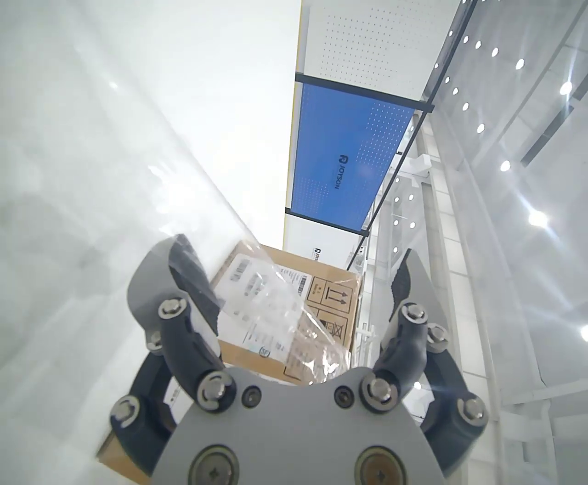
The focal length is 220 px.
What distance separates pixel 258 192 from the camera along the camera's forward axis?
306 mm

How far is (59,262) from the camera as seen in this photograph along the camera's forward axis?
0.297ft

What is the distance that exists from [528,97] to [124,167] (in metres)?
7.95

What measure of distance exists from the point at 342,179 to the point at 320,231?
83.1 centimetres

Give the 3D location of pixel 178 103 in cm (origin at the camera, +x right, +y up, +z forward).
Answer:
(-7.3, 8.4, 12.8)

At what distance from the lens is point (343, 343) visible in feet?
0.70

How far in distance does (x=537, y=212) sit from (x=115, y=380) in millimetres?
7101

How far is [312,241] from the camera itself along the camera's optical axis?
121.96 inches

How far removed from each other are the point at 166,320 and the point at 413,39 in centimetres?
203.2

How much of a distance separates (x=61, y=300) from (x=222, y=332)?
13.2cm

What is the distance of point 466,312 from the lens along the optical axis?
6397mm

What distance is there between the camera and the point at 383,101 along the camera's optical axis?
1680mm

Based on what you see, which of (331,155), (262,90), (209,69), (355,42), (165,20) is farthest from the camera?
(331,155)

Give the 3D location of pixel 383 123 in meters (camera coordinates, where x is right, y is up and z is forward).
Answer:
(0.699, 0.992, 1.795)

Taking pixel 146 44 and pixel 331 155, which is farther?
pixel 331 155

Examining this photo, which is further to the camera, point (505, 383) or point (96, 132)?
point (505, 383)

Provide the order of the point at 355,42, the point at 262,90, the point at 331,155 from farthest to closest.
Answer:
the point at 331,155 → the point at 355,42 → the point at 262,90

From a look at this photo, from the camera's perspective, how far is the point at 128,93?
0.10 meters

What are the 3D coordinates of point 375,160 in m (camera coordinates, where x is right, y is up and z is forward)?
(0.711, 0.768, 2.040)

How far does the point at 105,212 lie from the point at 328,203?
251.2 centimetres

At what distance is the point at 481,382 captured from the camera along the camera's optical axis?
18.445 feet

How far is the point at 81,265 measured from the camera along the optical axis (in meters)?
0.10

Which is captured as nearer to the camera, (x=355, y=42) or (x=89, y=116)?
(x=89, y=116)
